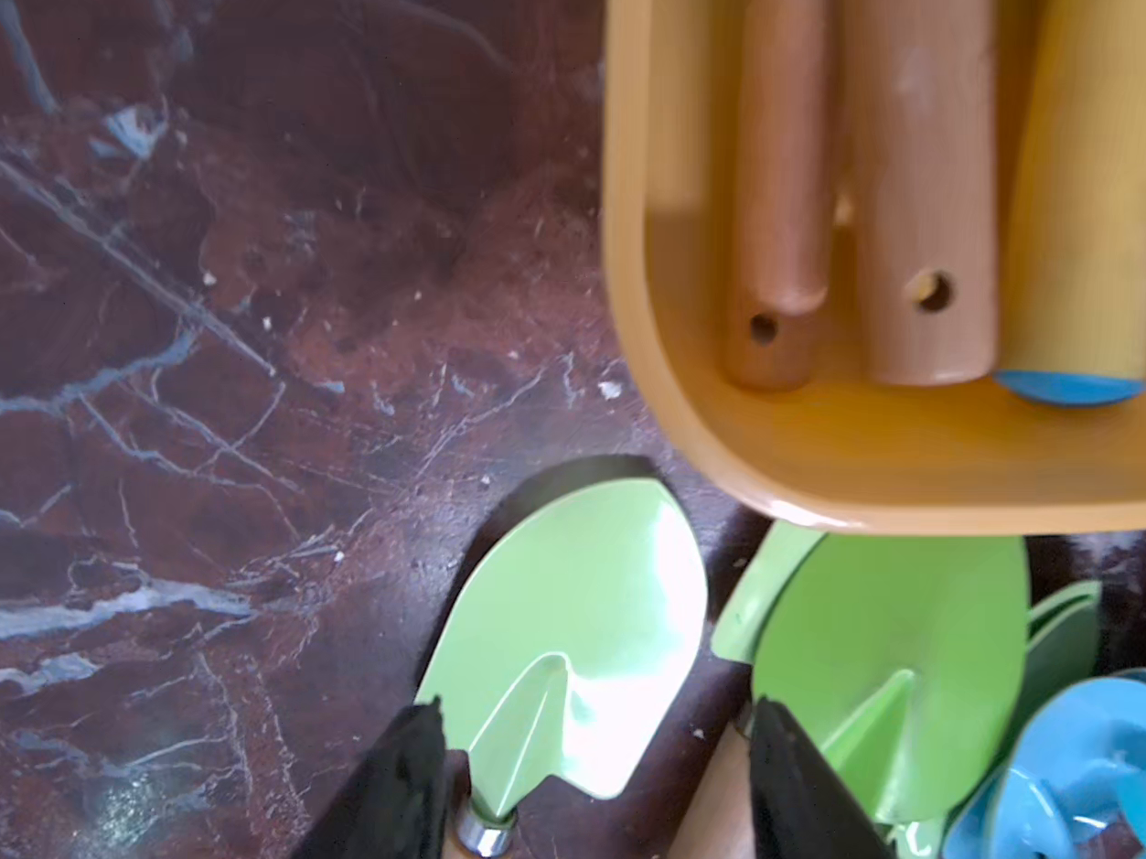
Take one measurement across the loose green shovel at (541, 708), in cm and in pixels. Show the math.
Actual span ≈ 7.3 cm
Endpoints: (435, 649), (637, 761)
Apparent span = √((637 − 435)² + (761 − 649)²) = 231 px
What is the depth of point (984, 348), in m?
0.108
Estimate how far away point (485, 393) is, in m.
0.163
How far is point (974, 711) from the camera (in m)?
0.172
